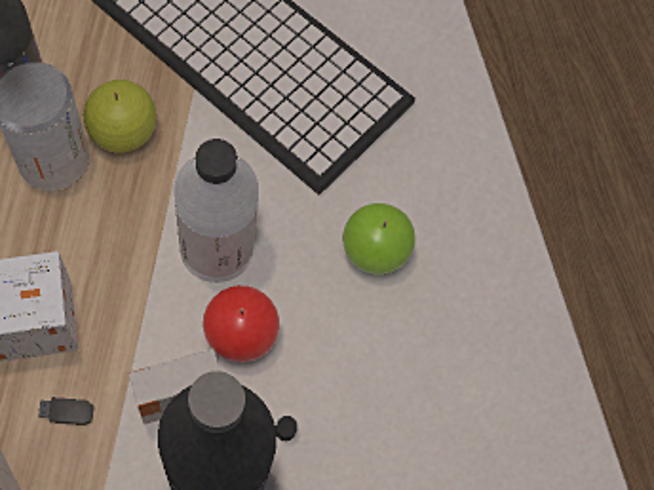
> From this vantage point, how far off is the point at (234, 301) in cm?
The point at (234, 301) is at a depth of 80.1 centimetres.
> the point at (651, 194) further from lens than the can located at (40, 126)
yes
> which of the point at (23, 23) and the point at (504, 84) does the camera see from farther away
Of the point at (23, 23) and the point at (504, 84), the one farther from the camera is the point at (504, 84).
